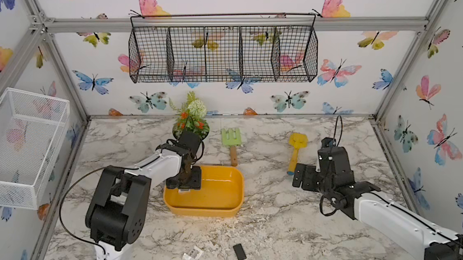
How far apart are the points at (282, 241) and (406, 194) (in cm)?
48.0
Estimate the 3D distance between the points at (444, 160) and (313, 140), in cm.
40.1
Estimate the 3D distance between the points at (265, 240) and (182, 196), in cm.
29.5
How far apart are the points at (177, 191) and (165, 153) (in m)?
0.300
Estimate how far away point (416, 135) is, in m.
1.062
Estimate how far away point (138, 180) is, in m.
0.568
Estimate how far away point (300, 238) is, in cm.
91.8
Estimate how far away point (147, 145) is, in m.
1.150
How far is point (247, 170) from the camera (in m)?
1.084
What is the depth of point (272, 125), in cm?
121.6
